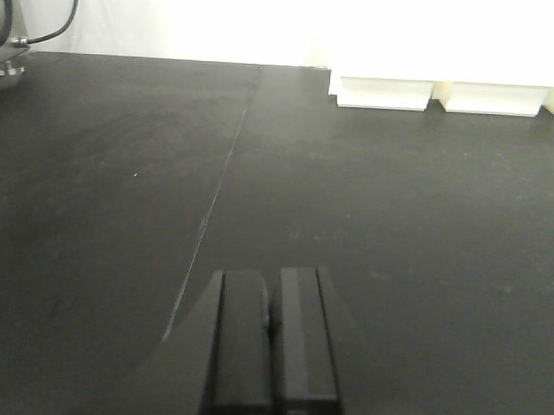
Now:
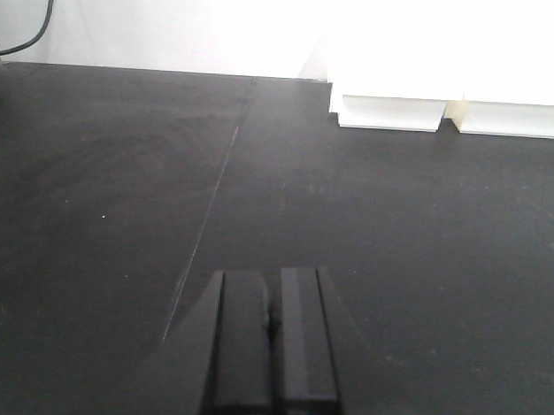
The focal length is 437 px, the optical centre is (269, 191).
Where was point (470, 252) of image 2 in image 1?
[446, 204]
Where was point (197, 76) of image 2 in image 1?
[208, 64]
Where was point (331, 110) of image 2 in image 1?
[330, 92]
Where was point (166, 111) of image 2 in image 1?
[182, 93]
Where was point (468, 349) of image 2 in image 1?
[438, 271]
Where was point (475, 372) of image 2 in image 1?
[443, 287]
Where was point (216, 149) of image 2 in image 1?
[228, 124]
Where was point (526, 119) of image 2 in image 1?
[505, 99]
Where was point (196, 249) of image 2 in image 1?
[214, 200]
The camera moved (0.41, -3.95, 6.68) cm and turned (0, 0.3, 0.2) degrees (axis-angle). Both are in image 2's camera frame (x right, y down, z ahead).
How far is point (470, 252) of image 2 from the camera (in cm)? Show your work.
In image 1: (446, 204)
Lens distortion: small
Corrected for the turn = (446, 204) rotated by (0, -0.3, -0.2) degrees = (443, 203)
Disparity in y = 203 - 252 = -49 px
Pixels from centre = 203 - 191 = 12 px
Depth = (focal length × move down - pixels from centre × move ahead) / disparity = (437 × (-3.95) - 12 × 6.68) / (-49) = (-1726.15 - 80.16) / (-49) = -1806.31 / (-49) = 36.9 cm
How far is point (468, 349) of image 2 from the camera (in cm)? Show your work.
In image 1: (438, 271)
Lens distortion: small
Corrected for the turn = (438, 271) rotated by (0, -0.3, -0.2) degrees = (436, 270)
Disparity in y = 270 - 349 = -79 px
Pixels from centre = 270 - 191 = 79 px
Depth = (focal length × move down - pixels from centre × move ahead) / disparity = (437 × (-3.95) - 79 × 6.68) / (-79) = (-1726.15 - 527.72) / (-79) = -2253.87 / (-79) = 28.5 cm
